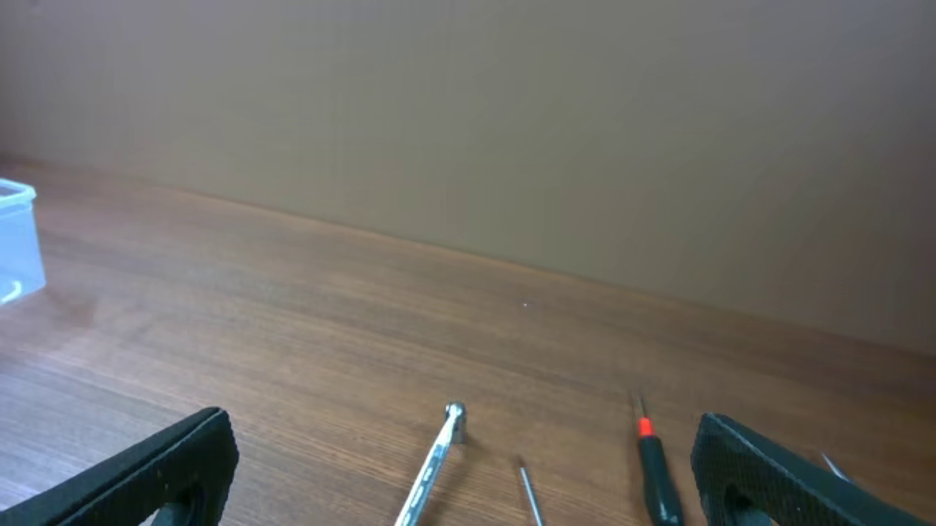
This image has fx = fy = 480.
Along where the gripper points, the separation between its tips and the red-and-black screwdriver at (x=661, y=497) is 14.2 cm.
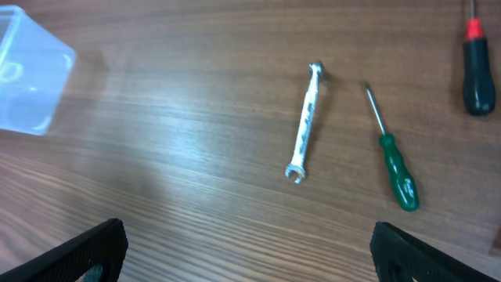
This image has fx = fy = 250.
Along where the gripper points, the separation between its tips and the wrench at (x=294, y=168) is 16.2 cm.
